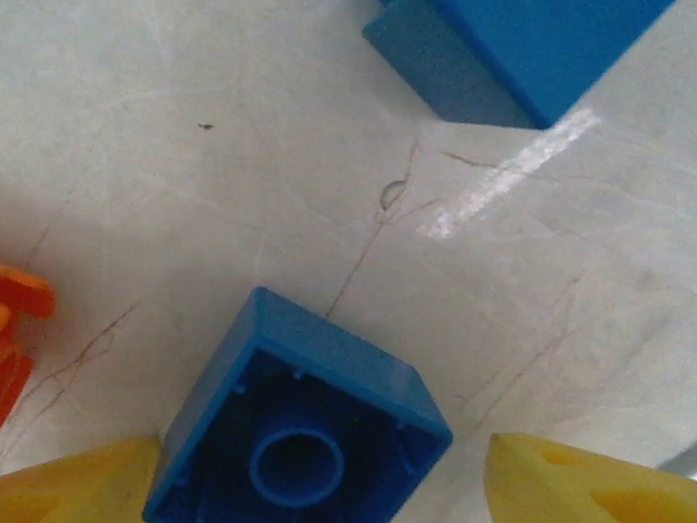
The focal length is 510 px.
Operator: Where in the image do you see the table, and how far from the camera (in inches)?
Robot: [107, 126], 2.9 in
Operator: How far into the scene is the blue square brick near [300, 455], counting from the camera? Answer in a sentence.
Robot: That's 3.0 in.
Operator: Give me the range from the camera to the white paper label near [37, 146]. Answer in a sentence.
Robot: I'd need a view that shows the white paper label, and this one doesn't.
